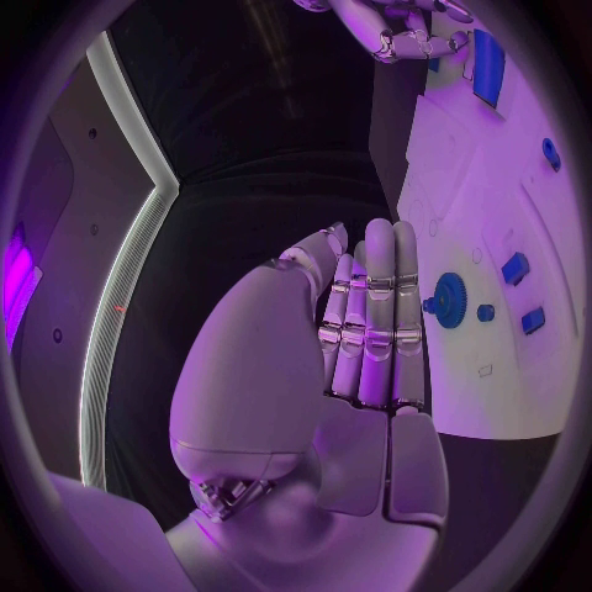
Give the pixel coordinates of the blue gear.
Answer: column 449, row 300
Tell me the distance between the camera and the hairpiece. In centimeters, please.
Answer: I can't tell, because I don't see any hairpiece.
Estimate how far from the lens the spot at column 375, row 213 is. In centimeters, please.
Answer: Close to 66.5 centimeters.
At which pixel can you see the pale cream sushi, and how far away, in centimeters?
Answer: I don't see the pale cream sushi anywhere in the frame.
